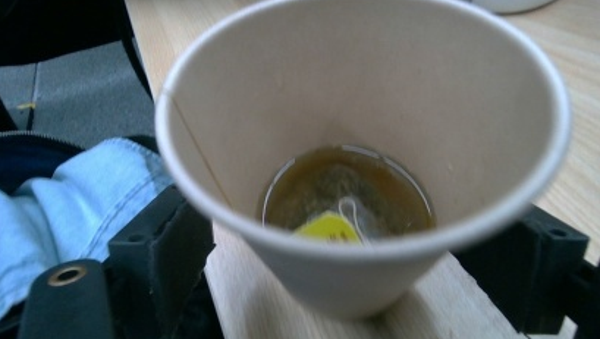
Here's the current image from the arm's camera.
Query: What is the depth value of the cup located at x=358, y=103 in centimeters?
Result: 10.7cm
Query: Give an estimate of the distance between the spot at x=131, y=112 and the cup located at x=358, y=103. Use centimeters.
Result: 134.7cm
Query: From where the camera stands, is the spot at x=304, y=75 or the spot at x=546, y=301 closer?
Result: the spot at x=546, y=301
Query: farther from camera: the spot at x=52, y=104 or the spot at x=342, y=90?
Result: the spot at x=52, y=104
Query: Compute the depth of the spot at x=131, y=112 in camera coordinates. Use centimeters.
Result: 124.9cm
Query: What's nearer the camera in this picture, the spot at x=320, y=151 or the spot at x=163, y=305?
Result: the spot at x=163, y=305
Query: how far the spot at x=546, y=301 from the spot at x=163, y=305
Use centimeters.
Result: 7.8cm
